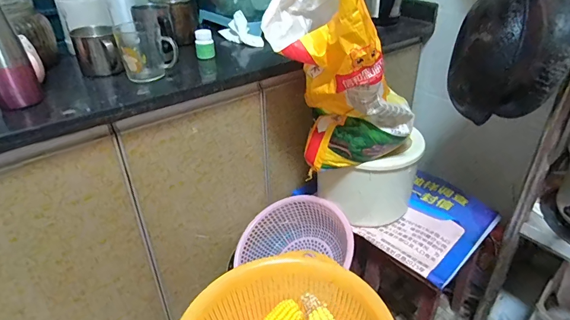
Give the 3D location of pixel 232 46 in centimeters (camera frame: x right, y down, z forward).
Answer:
(-14.7, -32.1, 105.0)

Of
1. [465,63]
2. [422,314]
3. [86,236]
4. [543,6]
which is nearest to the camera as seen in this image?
[543,6]

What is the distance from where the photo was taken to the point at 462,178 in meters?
1.43

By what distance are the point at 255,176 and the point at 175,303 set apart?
0.40 m

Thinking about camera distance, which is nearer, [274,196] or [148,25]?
[148,25]

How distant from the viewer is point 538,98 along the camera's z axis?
64.7 cm

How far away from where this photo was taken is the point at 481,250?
120.0cm

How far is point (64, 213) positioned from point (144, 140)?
19.6cm

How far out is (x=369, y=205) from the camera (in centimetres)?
97.2

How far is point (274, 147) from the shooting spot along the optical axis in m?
1.04

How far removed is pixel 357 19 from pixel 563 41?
35.2cm

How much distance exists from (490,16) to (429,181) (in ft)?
2.04

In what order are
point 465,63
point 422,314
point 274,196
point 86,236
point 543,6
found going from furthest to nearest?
point 274,196 > point 422,314 > point 86,236 > point 465,63 > point 543,6

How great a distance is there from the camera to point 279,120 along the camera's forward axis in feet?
3.29

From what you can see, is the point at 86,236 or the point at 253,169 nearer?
the point at 86,236

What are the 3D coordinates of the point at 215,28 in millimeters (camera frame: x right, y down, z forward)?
(-213, -410, 1155)

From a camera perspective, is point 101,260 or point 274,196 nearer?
point 101,260

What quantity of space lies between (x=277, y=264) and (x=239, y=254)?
0.40 metres

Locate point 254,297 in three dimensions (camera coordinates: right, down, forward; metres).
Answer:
(-0.050, 0.232, 0.655)

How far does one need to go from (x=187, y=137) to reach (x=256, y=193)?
0.944 feet

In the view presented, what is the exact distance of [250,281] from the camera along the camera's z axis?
65.4 cm

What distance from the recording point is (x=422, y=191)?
3.724ft

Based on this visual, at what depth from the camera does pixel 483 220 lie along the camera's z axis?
1.03 meters
